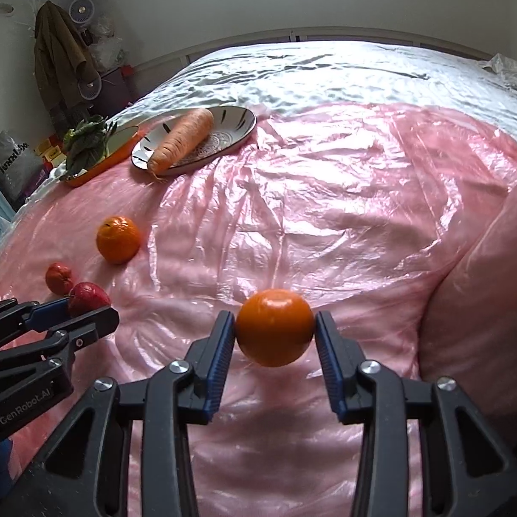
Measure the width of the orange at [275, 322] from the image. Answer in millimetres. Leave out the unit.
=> 34
